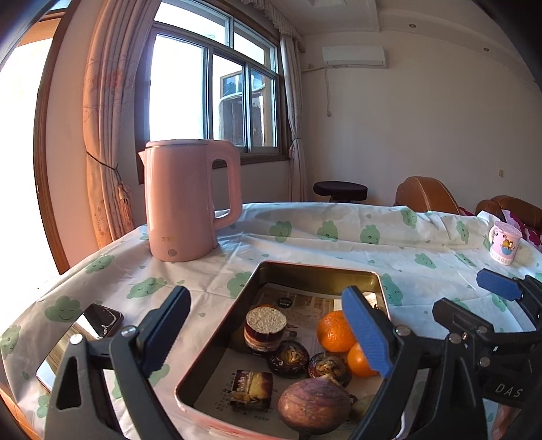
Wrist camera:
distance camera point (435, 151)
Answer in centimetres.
166.4
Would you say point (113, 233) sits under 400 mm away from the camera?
No
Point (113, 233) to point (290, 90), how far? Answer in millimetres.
2184
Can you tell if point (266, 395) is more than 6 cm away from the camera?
Yes
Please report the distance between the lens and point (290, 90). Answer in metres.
1.908
